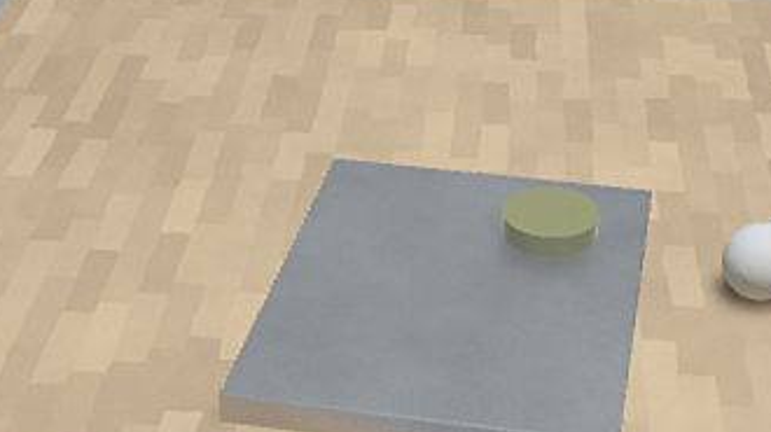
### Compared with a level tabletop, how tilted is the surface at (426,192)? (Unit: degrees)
0

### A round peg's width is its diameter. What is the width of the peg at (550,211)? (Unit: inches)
1.1

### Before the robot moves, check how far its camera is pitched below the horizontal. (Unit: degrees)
32

